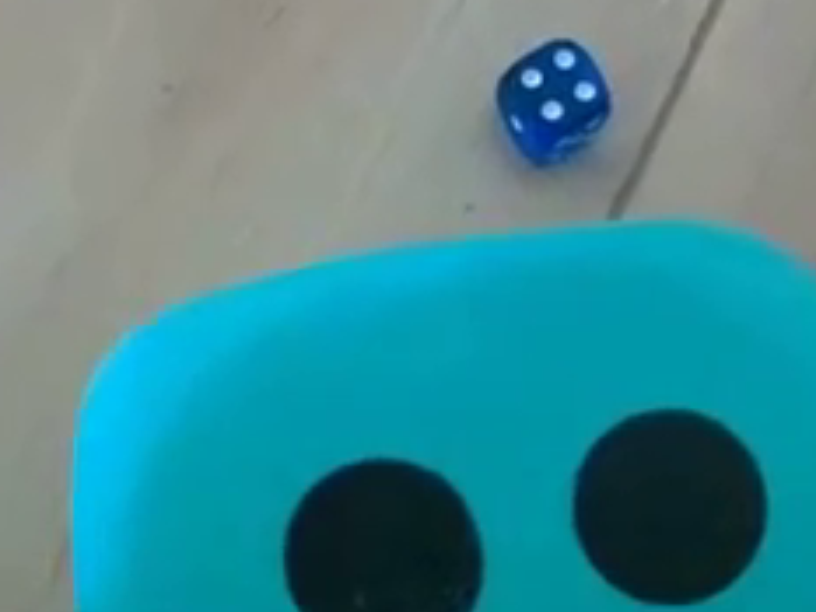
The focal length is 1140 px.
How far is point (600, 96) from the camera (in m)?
0.164
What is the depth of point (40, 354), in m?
0.170
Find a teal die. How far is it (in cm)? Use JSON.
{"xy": [516, 571], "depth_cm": 10.5}
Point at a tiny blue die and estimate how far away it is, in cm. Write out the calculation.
Location: (555, 96)
Opposite edges: (505, 134), (601, 70)
Apparent span = sqrt((601 - 505)**2 + (134 - 70)**2) = 115 px
Real span ~ 1.6 cm
Depth = focal length * real span / apparent span = 1140 * 1.6 / 115 = 15.9 cm
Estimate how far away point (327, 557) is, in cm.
10.5
